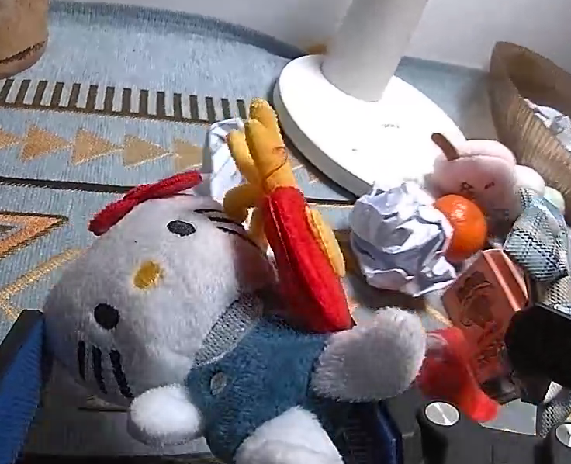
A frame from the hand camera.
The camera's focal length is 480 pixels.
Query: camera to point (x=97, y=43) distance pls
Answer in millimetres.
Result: 295 millimetres.
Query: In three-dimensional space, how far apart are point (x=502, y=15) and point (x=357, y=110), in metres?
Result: 0.227 metres.
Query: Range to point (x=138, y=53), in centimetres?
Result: 30.4 centimetres.
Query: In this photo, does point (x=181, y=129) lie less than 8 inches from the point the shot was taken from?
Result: No.
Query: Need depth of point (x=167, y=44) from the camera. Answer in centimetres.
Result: 32.3 centimetres.
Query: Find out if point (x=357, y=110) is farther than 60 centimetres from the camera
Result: No.
